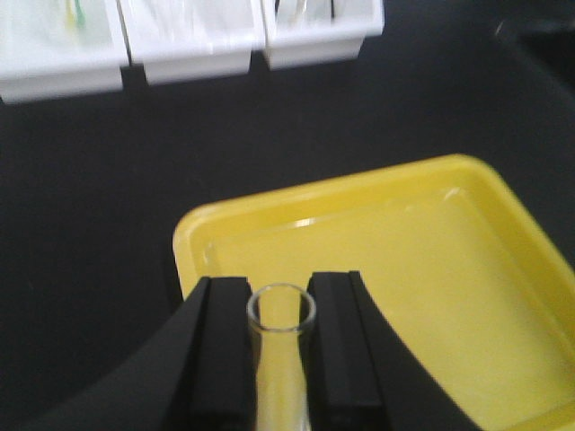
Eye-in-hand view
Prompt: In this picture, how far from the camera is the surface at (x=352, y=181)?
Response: ~437mm

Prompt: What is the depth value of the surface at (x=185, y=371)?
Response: ~75mm

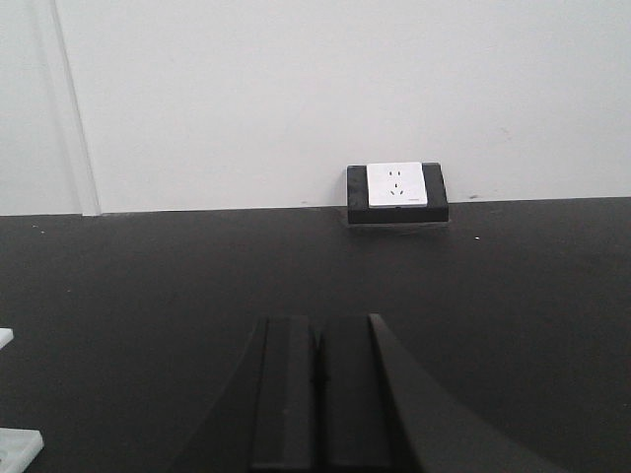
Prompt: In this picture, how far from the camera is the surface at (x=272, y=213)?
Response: ~773mm

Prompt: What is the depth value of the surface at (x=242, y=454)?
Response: ~69mm

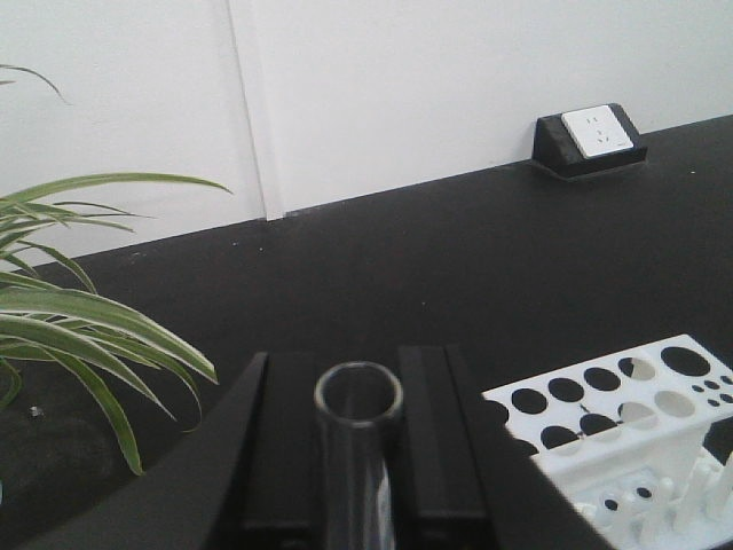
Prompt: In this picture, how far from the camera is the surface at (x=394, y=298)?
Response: ~634mm

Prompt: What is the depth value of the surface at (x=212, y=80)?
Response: ~698mm

